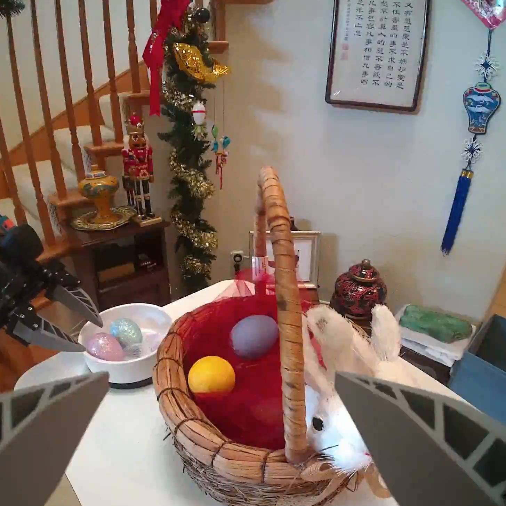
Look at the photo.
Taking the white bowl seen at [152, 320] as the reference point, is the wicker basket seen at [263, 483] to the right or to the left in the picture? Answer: right
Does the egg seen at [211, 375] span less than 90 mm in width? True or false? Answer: true
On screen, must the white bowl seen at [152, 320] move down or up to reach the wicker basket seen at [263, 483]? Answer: down
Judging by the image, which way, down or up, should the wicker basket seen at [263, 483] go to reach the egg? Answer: up
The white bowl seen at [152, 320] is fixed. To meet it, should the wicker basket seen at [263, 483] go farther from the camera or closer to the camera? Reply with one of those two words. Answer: farther
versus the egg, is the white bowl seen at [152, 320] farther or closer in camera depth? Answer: farther
